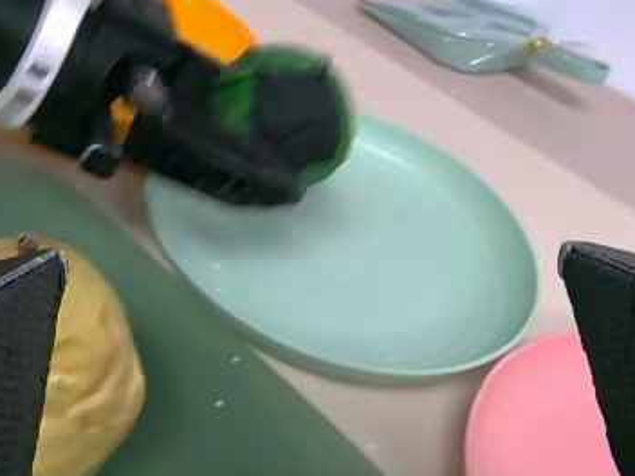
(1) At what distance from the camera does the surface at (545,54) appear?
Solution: 0.568 metres
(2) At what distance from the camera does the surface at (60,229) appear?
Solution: 0.300 metres
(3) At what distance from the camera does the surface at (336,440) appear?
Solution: 0.264 metres
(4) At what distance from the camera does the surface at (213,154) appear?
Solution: 0.253 metres
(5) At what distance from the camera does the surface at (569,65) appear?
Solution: 0.565 metres
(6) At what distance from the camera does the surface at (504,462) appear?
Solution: 0.275 metres
